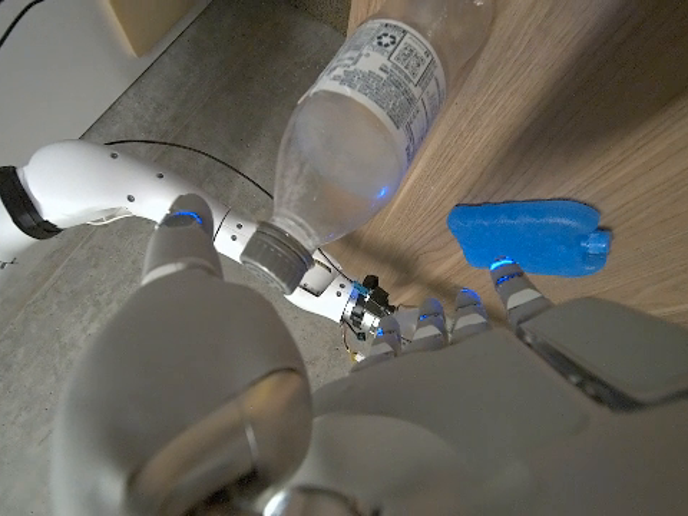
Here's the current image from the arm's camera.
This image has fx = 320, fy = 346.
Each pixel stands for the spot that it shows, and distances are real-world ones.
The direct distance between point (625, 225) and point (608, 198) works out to 1.3 in.
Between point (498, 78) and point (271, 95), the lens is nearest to point (498, 78).
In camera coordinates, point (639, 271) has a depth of 12.6 in.
